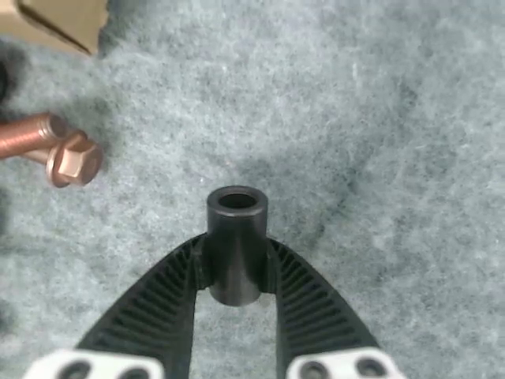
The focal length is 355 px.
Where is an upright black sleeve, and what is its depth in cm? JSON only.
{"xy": [236, 237], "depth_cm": 10.7}
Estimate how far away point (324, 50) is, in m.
0.129
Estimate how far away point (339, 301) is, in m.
0.095
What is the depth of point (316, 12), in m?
0.127
